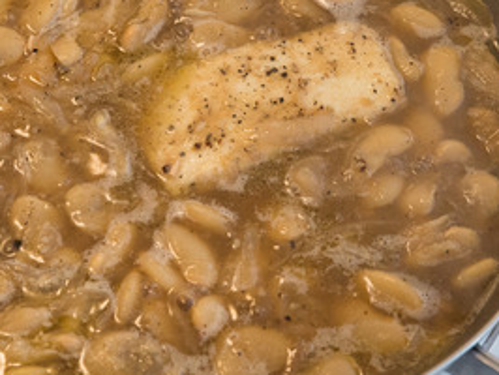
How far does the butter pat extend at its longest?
Approx. 9.0 centimeters.
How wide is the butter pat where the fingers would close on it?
Approx. 3.9 centimeters.
